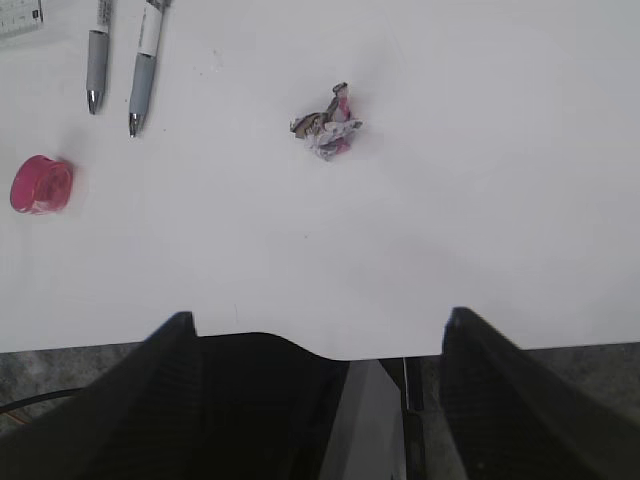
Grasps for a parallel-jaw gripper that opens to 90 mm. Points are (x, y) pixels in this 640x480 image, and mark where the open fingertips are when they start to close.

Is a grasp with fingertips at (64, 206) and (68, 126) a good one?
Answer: No

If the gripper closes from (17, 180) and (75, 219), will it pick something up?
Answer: Yes

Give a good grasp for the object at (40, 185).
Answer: [[51, 225], [52, 145]]

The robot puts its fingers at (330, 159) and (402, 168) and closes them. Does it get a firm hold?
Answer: No

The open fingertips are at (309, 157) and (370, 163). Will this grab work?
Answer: No

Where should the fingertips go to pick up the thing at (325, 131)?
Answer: [[309, 112], [380, 126]]

